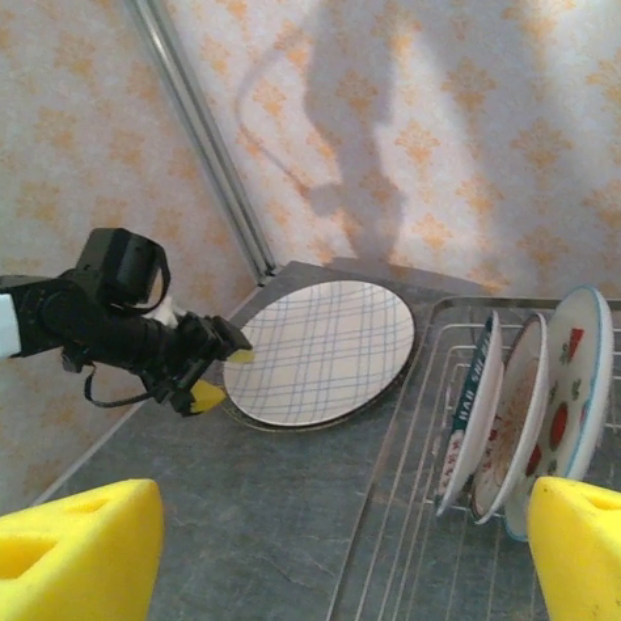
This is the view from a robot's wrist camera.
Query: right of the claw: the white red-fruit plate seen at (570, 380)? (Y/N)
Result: Y
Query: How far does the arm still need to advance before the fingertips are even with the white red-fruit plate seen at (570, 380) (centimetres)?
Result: 27.3 cm
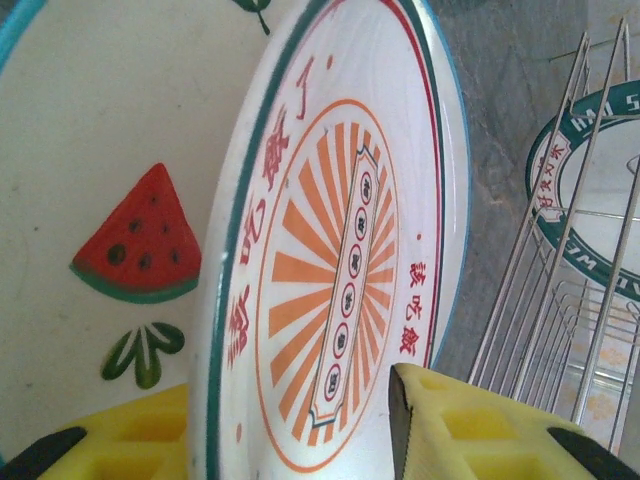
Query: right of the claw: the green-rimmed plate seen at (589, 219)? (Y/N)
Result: Y
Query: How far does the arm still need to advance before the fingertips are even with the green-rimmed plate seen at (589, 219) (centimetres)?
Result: 18.0 cm
